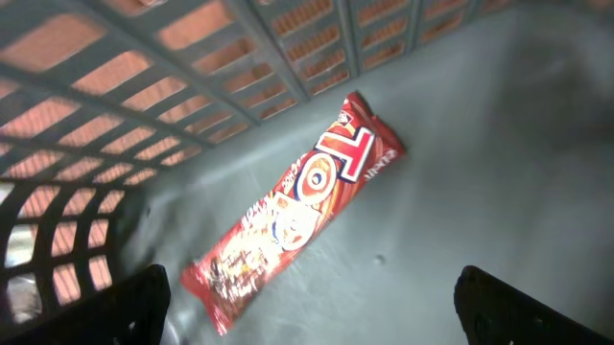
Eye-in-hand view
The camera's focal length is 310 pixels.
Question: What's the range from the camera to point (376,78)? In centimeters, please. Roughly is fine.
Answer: Approximately 22 cm.

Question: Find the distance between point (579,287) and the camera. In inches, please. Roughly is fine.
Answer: Somewhere near 7 in.

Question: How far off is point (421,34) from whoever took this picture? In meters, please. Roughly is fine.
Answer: It's about 0.19 m away.

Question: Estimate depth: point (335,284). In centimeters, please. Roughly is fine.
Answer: It's roughly 22 cm from the lens.

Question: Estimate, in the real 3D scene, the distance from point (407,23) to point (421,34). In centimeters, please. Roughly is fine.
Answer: Somewhere around 2 cm.

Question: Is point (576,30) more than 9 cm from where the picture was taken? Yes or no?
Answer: Yes.

